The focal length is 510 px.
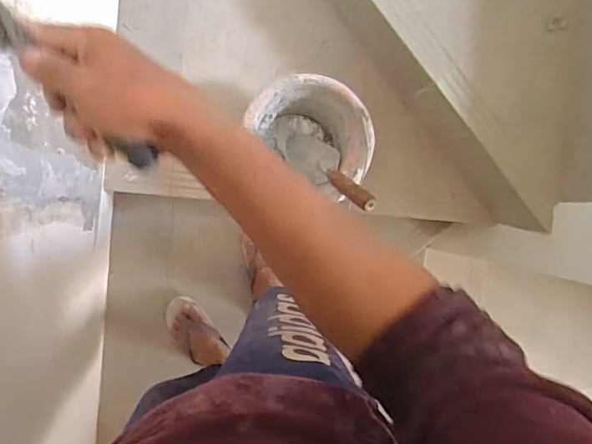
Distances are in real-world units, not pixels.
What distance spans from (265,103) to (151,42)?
30.1 cm

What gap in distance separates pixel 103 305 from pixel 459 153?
0.850m

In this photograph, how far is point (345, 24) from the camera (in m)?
1.034

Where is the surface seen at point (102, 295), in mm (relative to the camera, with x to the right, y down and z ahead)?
(-456, 174, 1150)

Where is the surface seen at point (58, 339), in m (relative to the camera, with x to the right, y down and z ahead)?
(-0.384, 0.190, 0.785)

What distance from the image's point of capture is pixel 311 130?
42.78 inches

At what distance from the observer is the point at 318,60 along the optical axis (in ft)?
3.515

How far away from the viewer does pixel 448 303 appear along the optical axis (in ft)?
1.033

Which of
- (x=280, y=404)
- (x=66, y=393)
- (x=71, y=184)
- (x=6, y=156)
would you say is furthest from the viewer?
(x=66, y=393)

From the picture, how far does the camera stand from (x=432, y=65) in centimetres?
90.2

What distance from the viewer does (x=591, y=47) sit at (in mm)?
857

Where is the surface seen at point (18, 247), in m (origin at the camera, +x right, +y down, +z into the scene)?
(-0.332, 0.031, 0.575)

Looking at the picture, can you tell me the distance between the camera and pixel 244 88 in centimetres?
104.8

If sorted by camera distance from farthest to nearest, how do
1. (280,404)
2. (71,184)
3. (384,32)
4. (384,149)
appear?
(384,149)
(384,32)
(71,184)
(280,404)

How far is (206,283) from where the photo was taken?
48.54 inches

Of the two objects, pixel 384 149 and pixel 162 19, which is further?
pixel 384 149

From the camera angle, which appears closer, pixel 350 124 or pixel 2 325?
pixel 2 325

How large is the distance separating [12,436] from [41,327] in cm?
14.6

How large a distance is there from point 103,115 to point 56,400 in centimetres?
71.1

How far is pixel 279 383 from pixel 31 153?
1.327 feet

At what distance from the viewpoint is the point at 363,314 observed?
1.056ft

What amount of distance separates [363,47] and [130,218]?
2.154ft

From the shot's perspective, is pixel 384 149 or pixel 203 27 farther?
pixel 384 149
